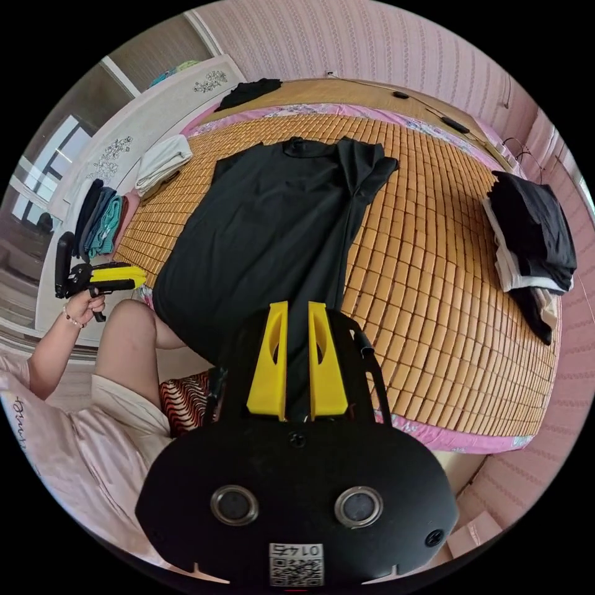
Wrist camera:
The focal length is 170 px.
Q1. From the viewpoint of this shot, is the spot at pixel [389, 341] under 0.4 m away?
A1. yes

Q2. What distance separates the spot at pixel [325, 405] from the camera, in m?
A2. 0.06 m

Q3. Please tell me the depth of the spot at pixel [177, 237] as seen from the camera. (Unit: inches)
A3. 17 in

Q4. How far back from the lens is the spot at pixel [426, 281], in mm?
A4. 284 mm

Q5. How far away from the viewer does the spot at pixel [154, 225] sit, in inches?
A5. 19 in

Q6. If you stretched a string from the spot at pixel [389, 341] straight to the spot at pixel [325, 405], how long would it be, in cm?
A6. 27 cm

